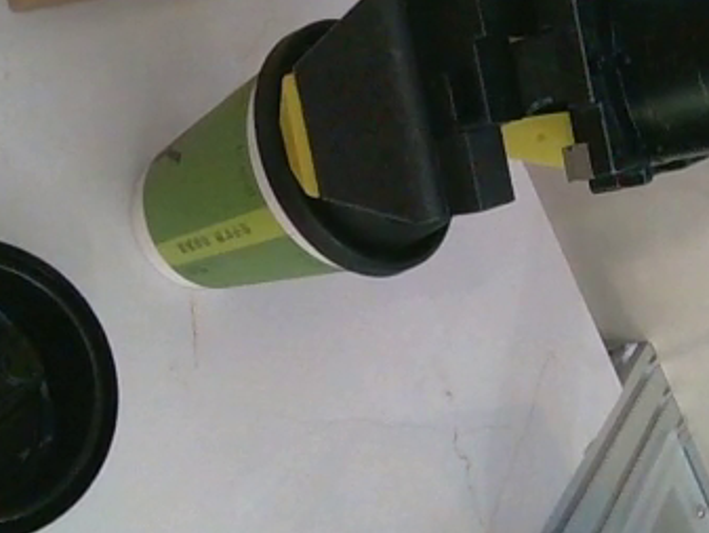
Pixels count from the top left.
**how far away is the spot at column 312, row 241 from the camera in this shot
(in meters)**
The spot at column 312, row 241 appears at a camera distance of 0.264 m.

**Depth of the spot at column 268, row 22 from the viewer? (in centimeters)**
The z-distance from the camera to the spot at column 268, row 22 is 42.5 cm.

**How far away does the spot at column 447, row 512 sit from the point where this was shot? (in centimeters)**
Relative to the camera, the spot at column 447, row 512 sits at a depth of 44.8 cm.

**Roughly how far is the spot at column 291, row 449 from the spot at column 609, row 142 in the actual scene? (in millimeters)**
The vector from the spot at column 291, row 449 to the spot at column 609, row 142 has a length of 224 mm.

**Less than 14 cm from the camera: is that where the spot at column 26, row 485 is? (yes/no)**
No

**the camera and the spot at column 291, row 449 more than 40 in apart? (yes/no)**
No

